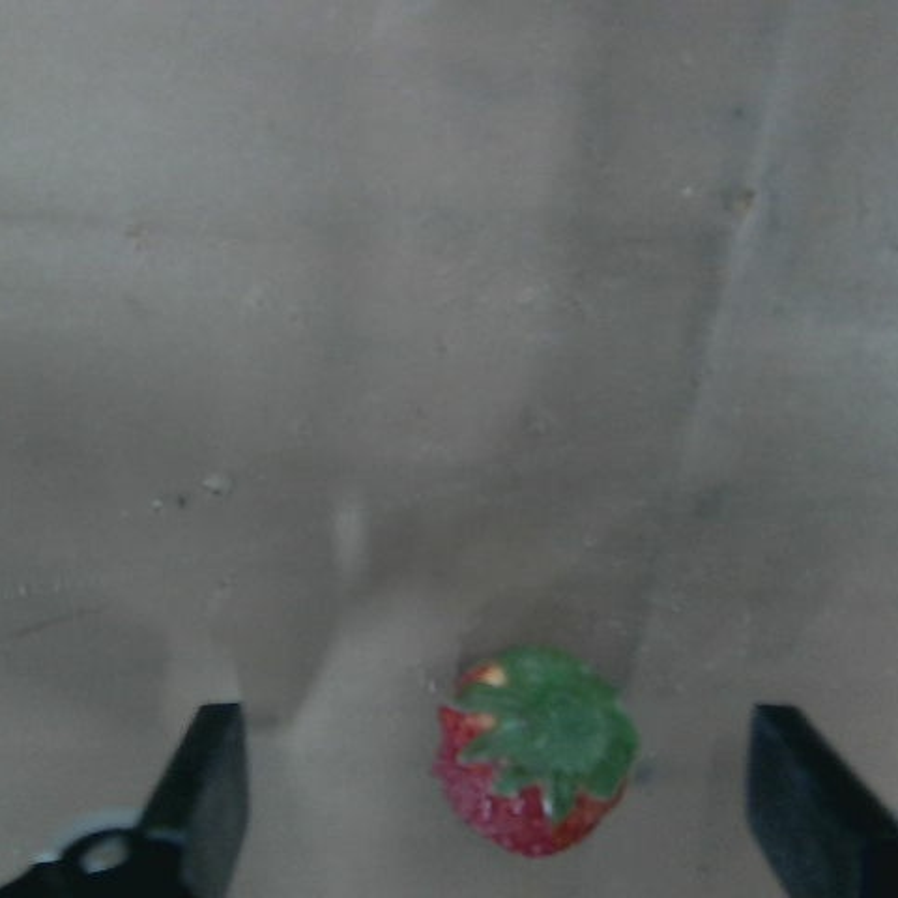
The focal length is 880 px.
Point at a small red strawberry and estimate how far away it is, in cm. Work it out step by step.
Location: (541, 743)
Edge pixels: (465, 821), (597, 678)
Size in the image = sqrt((597 - 465)^2 + (821 - 678)^2) = 195 px
True size: about 3.6 cm
Depth = focal length * true size / size in the image = 880 * 3.6 / 195 = 16.2 cm
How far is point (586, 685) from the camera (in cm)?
16.1
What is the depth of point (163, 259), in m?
0.135
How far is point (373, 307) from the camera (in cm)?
14.3
